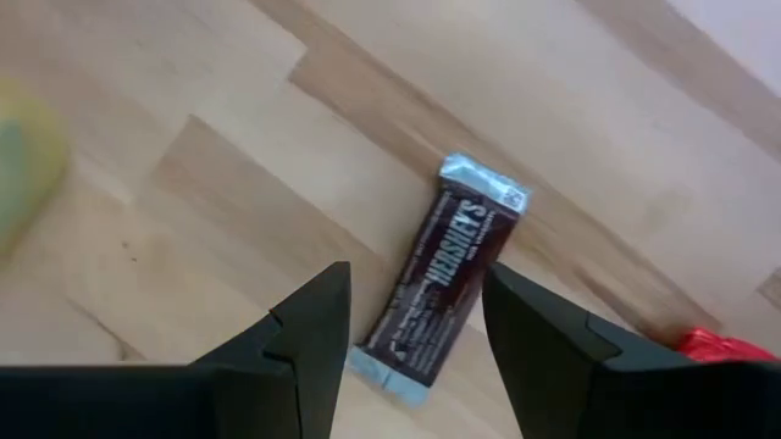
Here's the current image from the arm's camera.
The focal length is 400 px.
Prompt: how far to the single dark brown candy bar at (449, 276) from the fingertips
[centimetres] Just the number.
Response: 3.3

